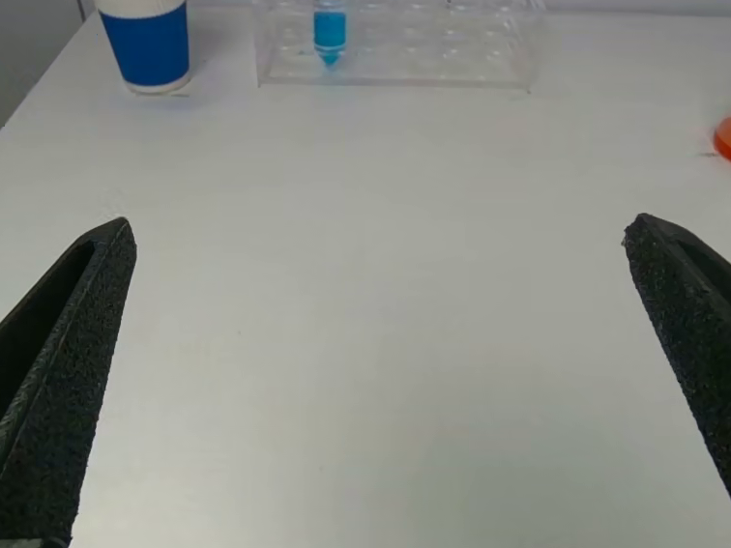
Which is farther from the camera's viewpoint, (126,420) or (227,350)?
(227,350)

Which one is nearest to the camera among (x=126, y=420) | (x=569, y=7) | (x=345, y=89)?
(x=126, y=420)

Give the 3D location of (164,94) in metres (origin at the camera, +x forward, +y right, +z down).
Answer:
(0.521, -0.172, -0.154)

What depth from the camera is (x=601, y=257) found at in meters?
0.398

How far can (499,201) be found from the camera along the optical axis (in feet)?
1.422

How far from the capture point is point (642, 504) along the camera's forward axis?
0.942 ft

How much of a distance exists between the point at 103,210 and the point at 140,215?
0.027 metres

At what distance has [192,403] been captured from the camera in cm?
31.5

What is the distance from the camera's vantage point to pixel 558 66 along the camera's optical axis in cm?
57.2

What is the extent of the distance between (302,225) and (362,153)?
0.091 metres

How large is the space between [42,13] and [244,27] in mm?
263

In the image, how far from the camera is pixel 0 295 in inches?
14.19

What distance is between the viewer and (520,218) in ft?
1.380

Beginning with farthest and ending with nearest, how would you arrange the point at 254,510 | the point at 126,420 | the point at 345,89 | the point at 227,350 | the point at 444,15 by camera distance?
the point at 444,15 → the point at 345,89 → the point at 227,350 → the point at 126,420 → the point at 254,510

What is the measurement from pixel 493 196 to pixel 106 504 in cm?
30.4

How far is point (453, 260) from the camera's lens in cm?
39.1

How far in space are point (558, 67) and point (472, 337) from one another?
0.337 meters

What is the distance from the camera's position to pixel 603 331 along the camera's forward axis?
357 mm

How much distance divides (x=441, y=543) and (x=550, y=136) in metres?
0.332

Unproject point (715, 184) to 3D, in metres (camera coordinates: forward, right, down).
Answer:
(0.454, 0.250, -0.065)

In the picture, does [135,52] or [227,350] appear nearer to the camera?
[227,350]

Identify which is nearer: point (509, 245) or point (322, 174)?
point (509, 245)

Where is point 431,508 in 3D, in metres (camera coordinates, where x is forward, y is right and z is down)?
(0.283, 0.029, 0.105)
